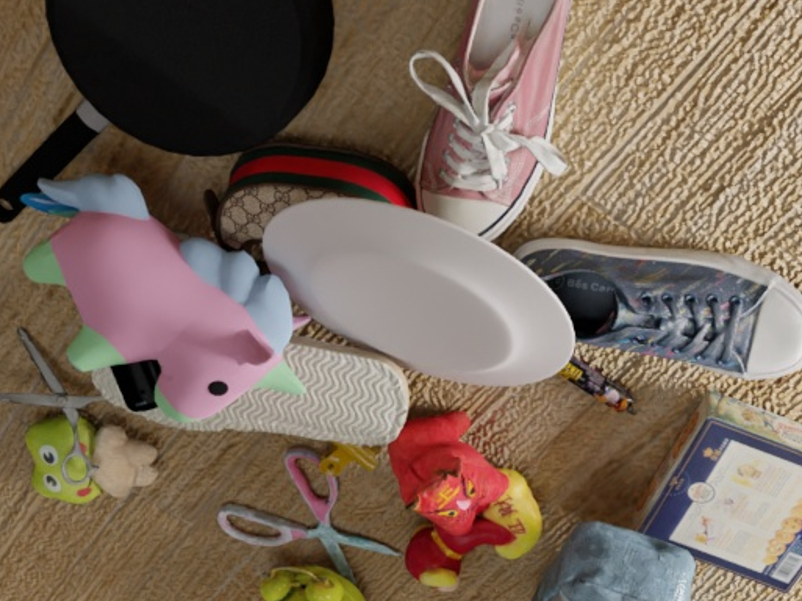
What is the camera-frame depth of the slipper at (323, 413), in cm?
117.5
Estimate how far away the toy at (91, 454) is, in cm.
127.5
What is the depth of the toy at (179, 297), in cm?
107.5
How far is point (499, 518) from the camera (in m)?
1.202
